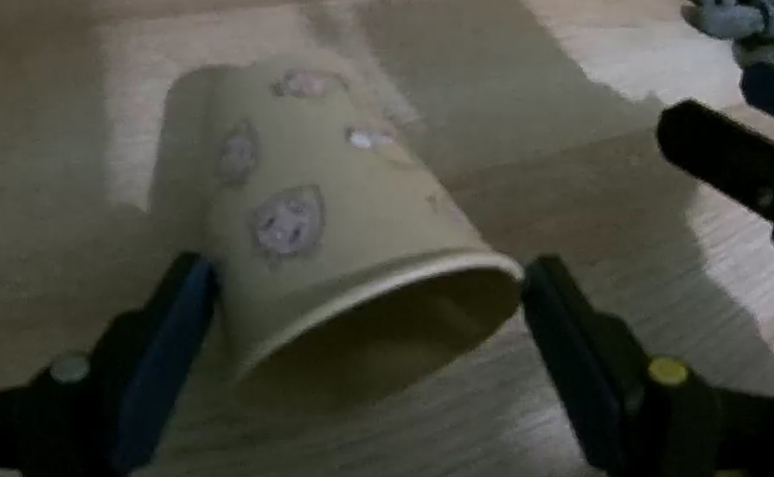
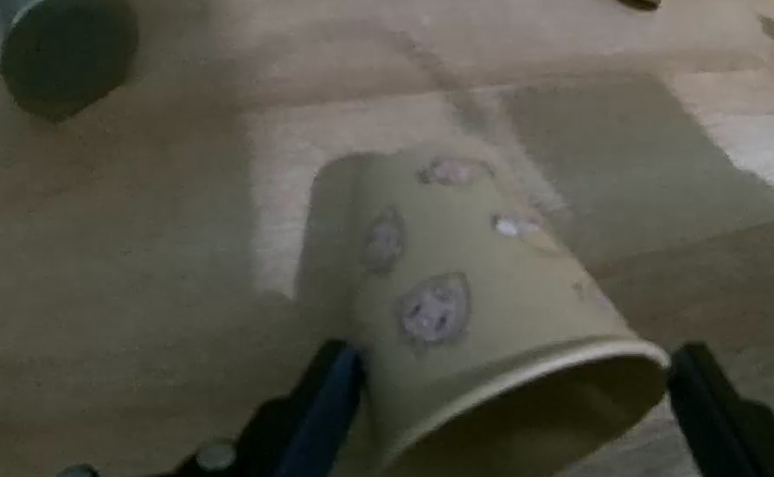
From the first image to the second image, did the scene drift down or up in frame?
down
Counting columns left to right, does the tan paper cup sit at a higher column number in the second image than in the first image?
yes
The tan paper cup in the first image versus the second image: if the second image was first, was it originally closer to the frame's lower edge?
yes
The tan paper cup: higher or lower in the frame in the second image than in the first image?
lower
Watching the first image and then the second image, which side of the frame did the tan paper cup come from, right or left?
left
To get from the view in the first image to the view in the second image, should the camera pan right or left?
left
